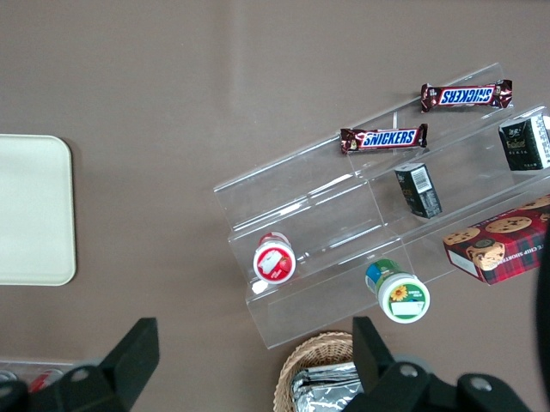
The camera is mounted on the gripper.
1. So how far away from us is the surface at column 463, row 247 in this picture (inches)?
15.5
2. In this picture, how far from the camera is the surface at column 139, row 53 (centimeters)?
55.5
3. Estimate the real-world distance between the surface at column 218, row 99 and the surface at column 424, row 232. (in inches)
15.1
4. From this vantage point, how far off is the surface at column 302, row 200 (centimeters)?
57.9
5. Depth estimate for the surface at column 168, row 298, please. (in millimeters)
600
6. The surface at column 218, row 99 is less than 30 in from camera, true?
yes
